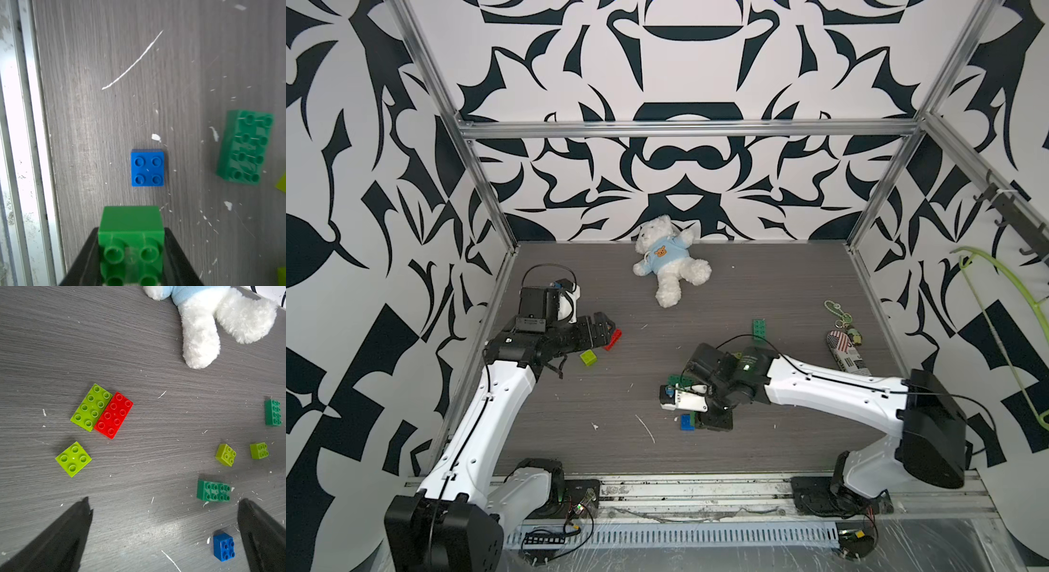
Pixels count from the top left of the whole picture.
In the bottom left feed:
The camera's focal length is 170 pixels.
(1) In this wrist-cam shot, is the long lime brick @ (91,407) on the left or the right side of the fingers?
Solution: left
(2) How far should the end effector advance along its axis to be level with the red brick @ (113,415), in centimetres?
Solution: approximately 16.3 centimetres
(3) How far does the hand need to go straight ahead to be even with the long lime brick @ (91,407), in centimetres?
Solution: approximately 16.4 centimetres
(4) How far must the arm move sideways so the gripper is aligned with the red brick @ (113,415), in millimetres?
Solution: left 72 millimetres
